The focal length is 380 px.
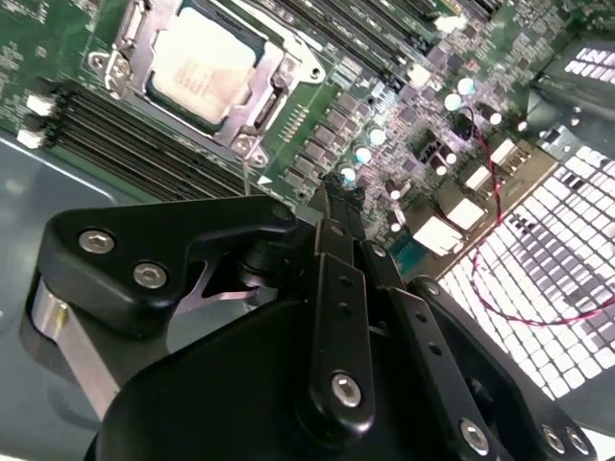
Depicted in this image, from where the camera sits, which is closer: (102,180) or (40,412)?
(40,412)

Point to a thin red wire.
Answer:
(497,196)

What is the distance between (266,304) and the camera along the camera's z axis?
0.085 metres

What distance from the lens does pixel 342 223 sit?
13.0 centimetres

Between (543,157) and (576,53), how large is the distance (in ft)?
0.162

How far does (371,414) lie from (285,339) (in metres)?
0.023

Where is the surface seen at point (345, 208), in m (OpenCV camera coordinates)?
(0.015, -0.007, 0.143)

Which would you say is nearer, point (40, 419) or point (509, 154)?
point (40, 419)

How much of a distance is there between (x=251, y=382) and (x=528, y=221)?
0.165 m

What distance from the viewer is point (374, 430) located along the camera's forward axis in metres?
0.065

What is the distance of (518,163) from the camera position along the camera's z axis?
200 mm

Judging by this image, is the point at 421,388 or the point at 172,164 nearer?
the point at 421,388

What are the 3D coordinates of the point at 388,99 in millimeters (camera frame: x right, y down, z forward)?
(43, -67, 198)

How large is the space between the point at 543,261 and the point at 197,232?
0.147 metres

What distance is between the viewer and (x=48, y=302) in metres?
0.072

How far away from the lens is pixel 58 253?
6.7cm

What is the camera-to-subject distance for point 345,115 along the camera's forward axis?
7.90 inches

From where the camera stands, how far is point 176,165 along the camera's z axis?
0.215 meters
